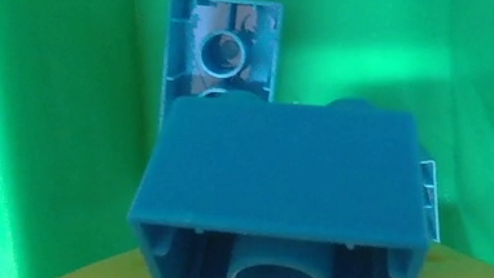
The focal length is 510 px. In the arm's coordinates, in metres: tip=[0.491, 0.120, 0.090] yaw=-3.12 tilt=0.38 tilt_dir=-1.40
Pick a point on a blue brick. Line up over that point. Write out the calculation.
Blue brick: at (284, 183)
Where the gripper would land: (286, 260)
Offset right in the image ≈ 0.002 m
Offset up in the image ≈ 0.025 m
Image right, in the arm's axes = (cos(yaw), sin(yaw)) = (cos(-3.12), sin(-3.12)) = (-1.000, -0.022)
Image up, in the arm's axes = (-sin(yaw), cos(yaw)) = (0.022, -1.000)
Move = offset right · image right + offset up · image up = 0.002 · (-1.000, -0.022) + 0.025 · (0.022, -1.000) = (-0.001, -0.025) m
Goal = tip + move = (0.491, 0.120) + (-0.001, -0.025) = (0.490, 0.095) m
Length of the move = √((-0.001)² + (-0.025)²) = 0.025 m
Already lined up (within 0.02 m)? 0.025 ≥ 0.02, so no
